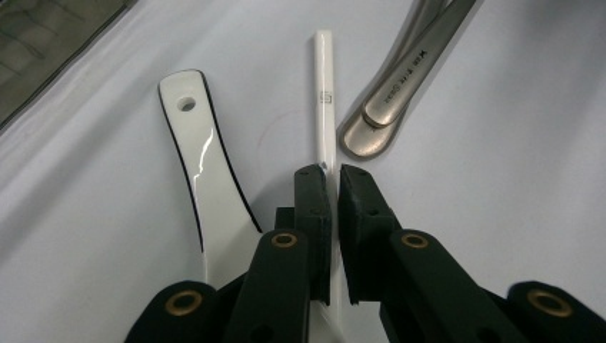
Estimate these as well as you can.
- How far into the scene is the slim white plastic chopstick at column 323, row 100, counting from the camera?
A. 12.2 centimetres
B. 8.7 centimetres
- A. 12.2 centimetres
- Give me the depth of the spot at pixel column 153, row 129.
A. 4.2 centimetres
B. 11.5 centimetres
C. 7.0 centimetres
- B. 11.5 centimetres
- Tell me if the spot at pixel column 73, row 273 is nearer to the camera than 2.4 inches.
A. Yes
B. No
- B. No
